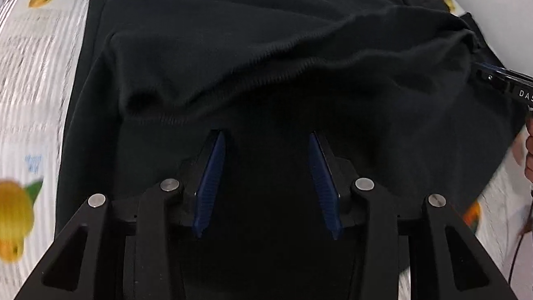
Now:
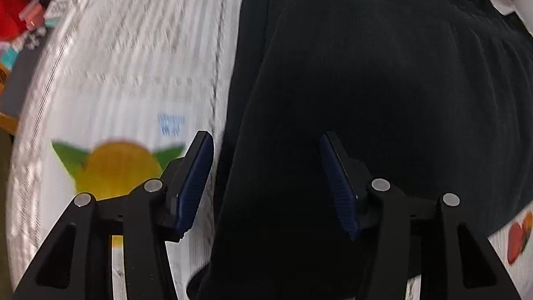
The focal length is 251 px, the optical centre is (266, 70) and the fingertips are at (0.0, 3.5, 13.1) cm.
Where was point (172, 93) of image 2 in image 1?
[33, 137]
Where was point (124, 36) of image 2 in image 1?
[5, 93]
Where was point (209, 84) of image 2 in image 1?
[55, 127]
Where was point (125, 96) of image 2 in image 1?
[6, 143]
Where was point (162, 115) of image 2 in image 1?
[28, 156]
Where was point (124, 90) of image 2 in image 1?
[5, 139]
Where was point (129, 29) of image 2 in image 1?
[8, 86]
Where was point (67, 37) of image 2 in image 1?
out of view
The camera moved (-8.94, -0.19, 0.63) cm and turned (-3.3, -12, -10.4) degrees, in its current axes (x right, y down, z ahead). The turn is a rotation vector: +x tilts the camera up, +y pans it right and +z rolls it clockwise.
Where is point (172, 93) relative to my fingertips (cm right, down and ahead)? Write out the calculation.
Same point in image 1: (33, 137)
Lens distortion: too large to triangulate
Depth by eye ≈ 14.5 cm
Right of the camera ≈ -5.7 cm
Down from the camera ≈ 1.4 cm
From the fingertips = (right, down, depth) − fingertips = (-5.7, 1.4, 14.5) − (0.0, 3.5, 13.1) = (-5.7, -2.1, 1.4) cm
Is that point where the fingertips would close? no
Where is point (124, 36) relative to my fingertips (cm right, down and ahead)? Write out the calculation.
Same point in image 1: (5, 93)
Lens distortion: too large to triangulate
Depth by eye ≈ 16.0 cm
Right of the camera ≈ -10.3 cm
Down from the camera ≈ -2.5 cm
From the fingertips = (right, down, depth) − fingertips = (-10.3, -2.5, 16.0) − (0.0, 3.5, 13.1) = (-10.3, -6.0, 2.9) cm
Is that point where the fingertips would close? no
